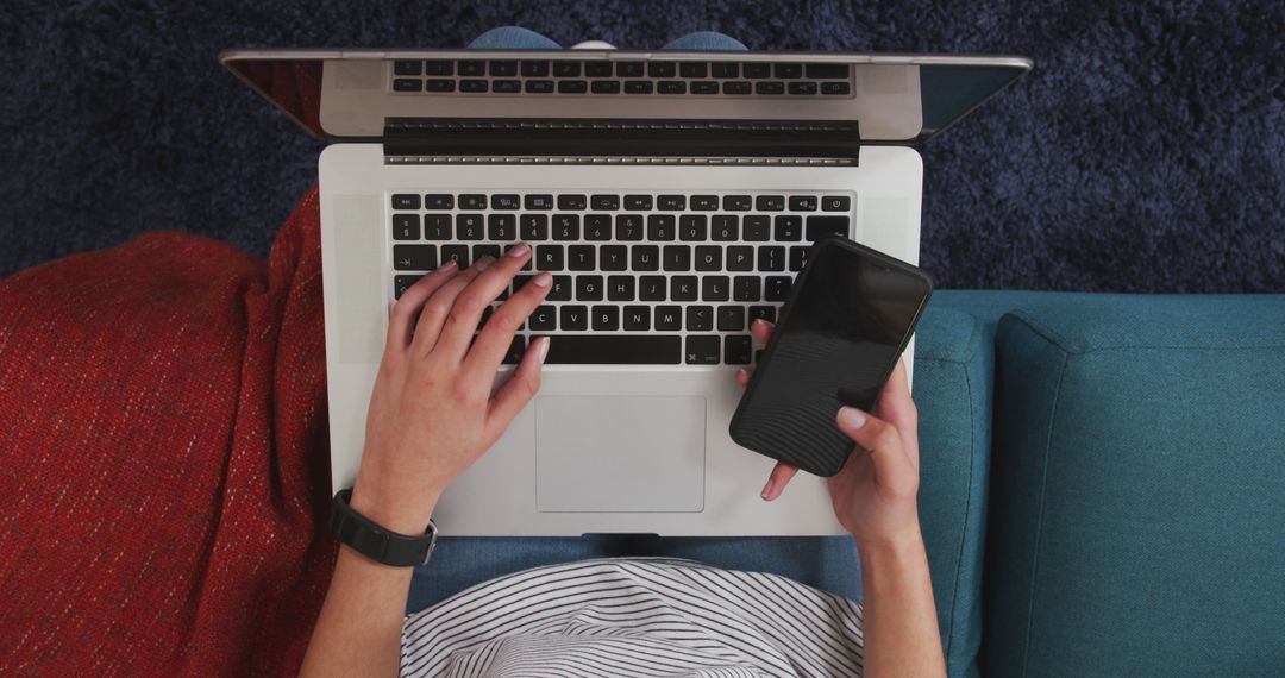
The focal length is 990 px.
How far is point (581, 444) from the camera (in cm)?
58.2
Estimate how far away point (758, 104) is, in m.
0.550
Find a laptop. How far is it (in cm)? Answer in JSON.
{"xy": [619, 249], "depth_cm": 55.3}
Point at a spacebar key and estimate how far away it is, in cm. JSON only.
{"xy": [614, 350], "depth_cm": 56.2}
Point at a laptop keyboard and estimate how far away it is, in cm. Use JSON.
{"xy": [630, 264], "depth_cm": 55.4}
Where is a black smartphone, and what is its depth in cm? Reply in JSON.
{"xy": [829, 352], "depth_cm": 54.3}
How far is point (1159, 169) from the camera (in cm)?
81.6
